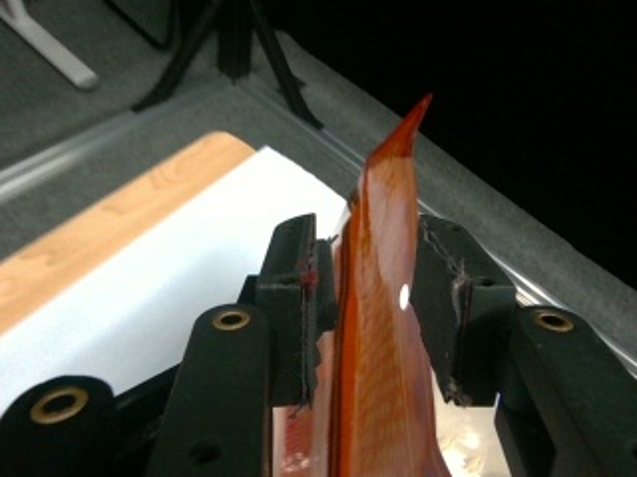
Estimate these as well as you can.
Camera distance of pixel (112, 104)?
4.3 ft

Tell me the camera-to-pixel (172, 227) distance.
1.3 ft

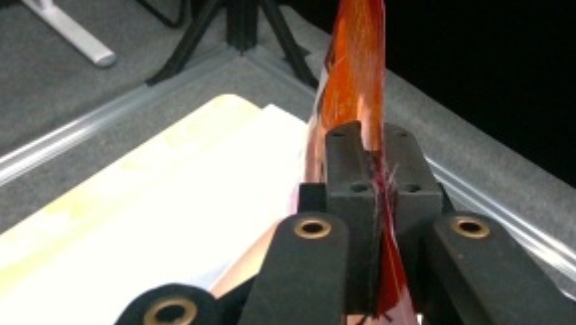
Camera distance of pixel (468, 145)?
4.6 ft

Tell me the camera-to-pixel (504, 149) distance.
4.6 ft

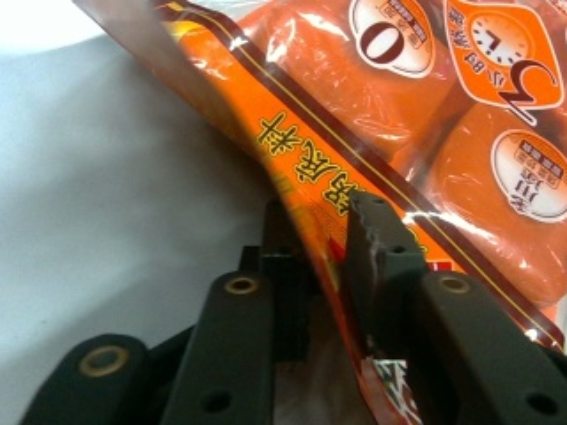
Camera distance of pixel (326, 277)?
0.3 ft

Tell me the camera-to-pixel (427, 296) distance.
0.2 ft

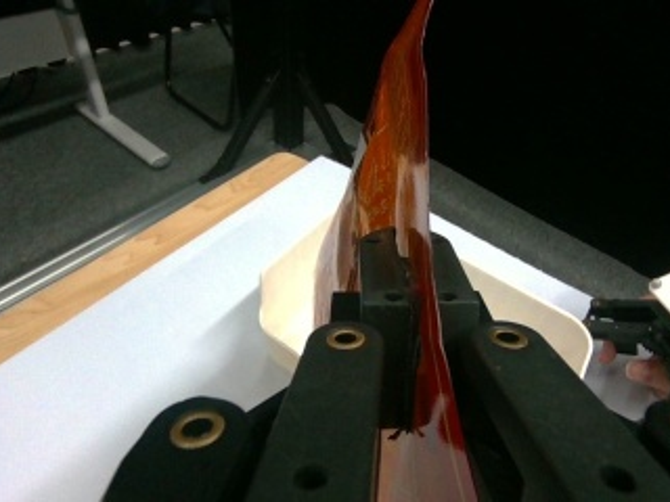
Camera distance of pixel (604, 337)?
1.2 ft

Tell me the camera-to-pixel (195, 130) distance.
5.8 ft

